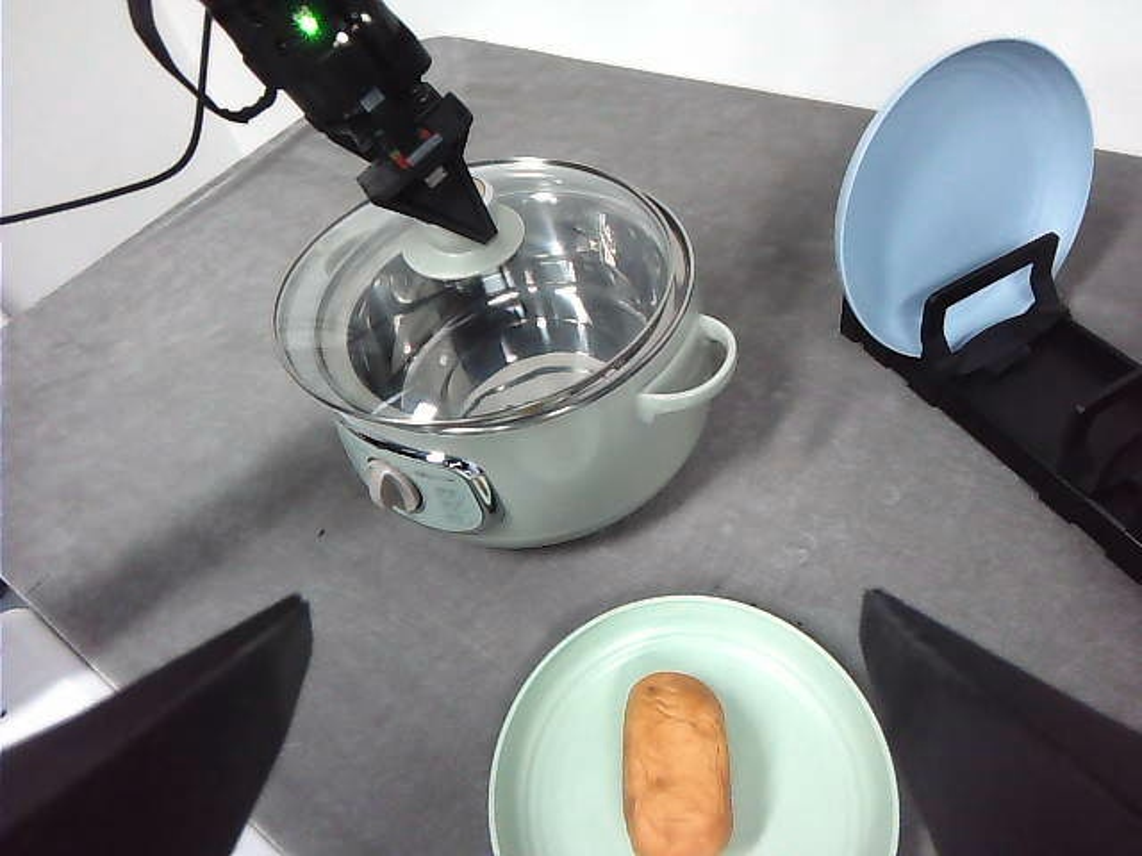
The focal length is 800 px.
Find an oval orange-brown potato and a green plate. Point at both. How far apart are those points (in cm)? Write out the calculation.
Oval orange-brown potato: pixel (675, 749), depth ~ 38.0 cm
Green plate: pixel (810, 762), depth ~ 41.2 cm
Difference across the image ~ 7.5 cm
Depth difference = 41.2 - 38.0 = 3.2 cm
Total distance = sqrt(difference across the image**2 + depth difference**2) = sqrt(7.5**2 + 3.2**2) = 8.2 cm
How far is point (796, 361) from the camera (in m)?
0.597
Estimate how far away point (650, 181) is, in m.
0.772
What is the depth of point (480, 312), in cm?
59.2
